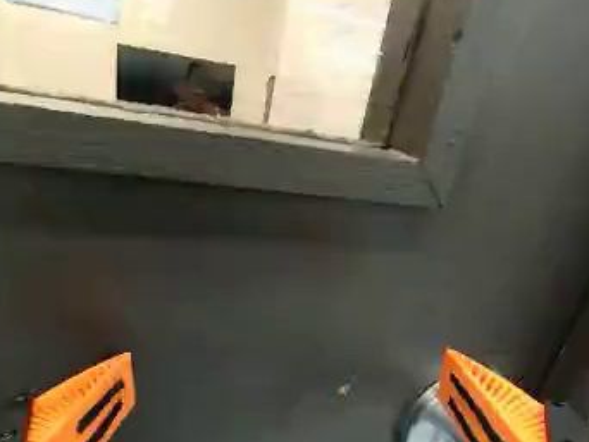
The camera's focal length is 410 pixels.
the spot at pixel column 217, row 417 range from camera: 21 cm
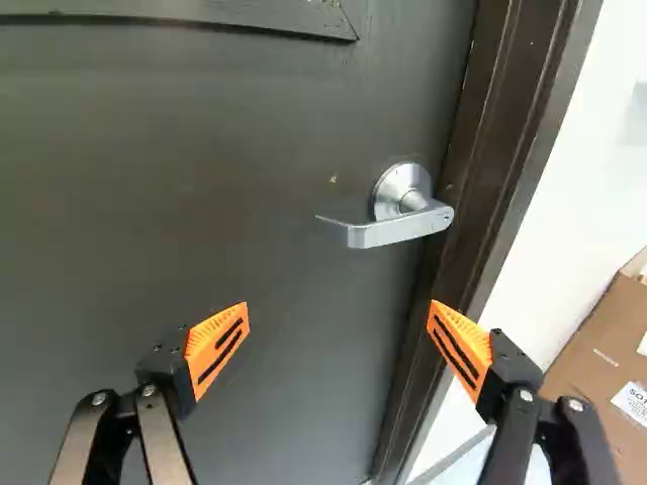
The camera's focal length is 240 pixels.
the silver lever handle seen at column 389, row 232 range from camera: 22 cm
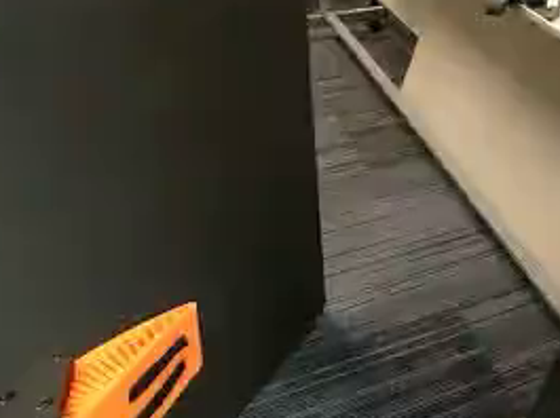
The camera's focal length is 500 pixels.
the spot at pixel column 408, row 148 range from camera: 162 cm
